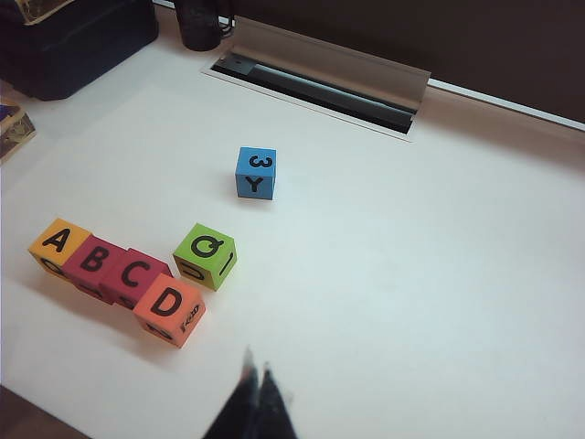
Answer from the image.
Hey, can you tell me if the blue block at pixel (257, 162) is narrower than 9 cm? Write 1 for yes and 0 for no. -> 1
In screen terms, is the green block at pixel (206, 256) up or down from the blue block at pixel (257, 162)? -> down
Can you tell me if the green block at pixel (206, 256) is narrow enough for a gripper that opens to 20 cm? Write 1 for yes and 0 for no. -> 1
